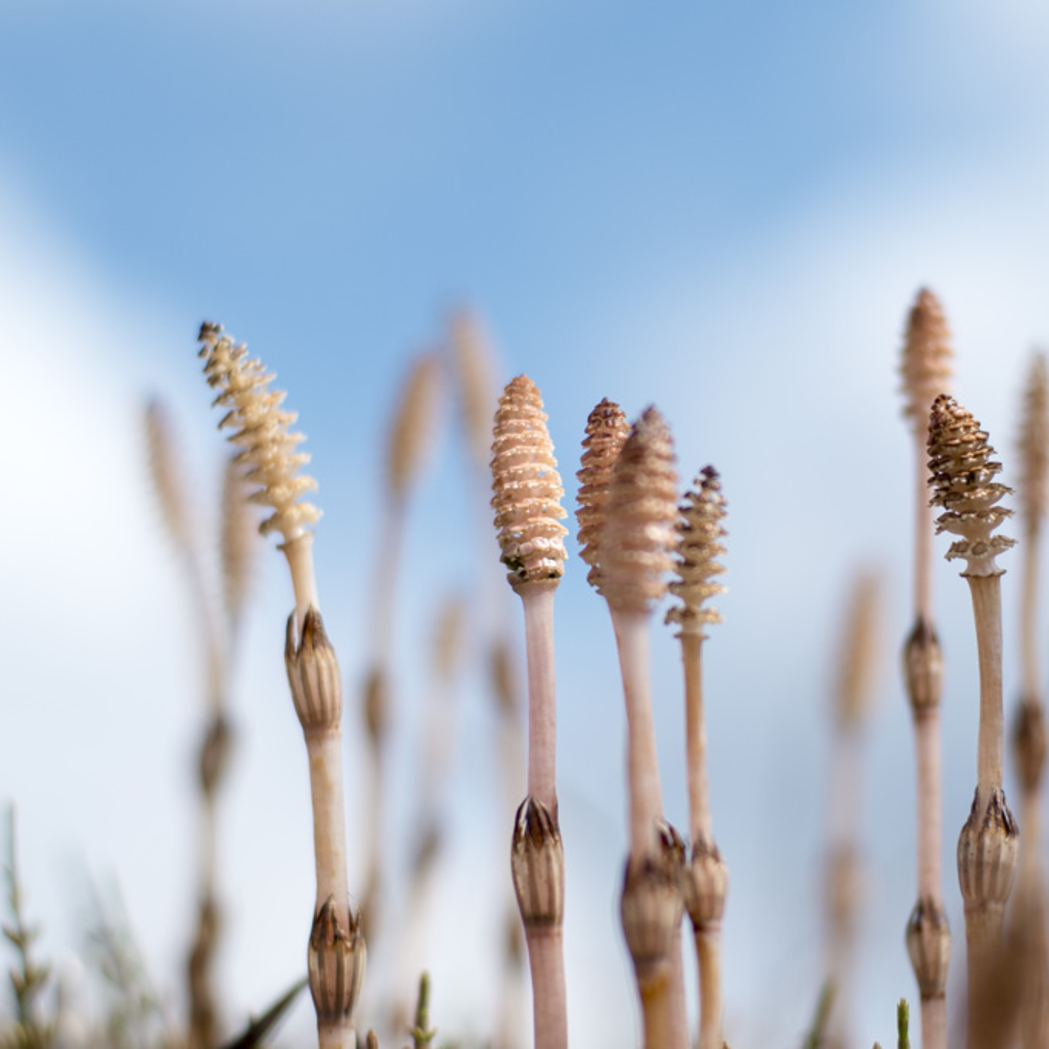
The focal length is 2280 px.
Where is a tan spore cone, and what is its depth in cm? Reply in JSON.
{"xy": [259, 434], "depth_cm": 27.4}
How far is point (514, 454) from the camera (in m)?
0.265
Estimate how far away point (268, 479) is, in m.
0.277
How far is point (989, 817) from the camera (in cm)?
27.6
